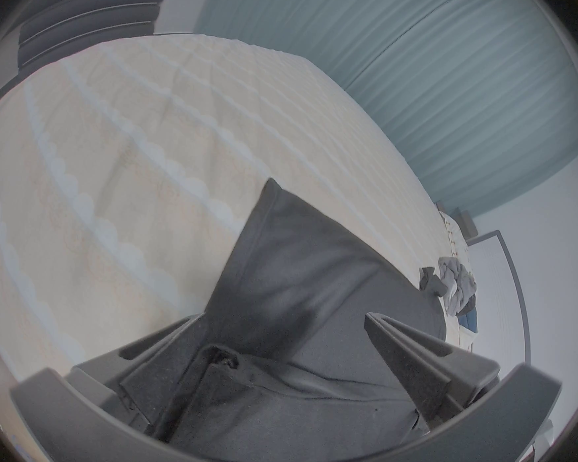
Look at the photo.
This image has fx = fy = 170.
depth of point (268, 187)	7.0 inches
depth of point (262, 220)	6.2 inches
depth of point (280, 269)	5.9 inches
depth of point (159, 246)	4.1 inches
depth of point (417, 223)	19.7 inches
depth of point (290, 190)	8.0 inches
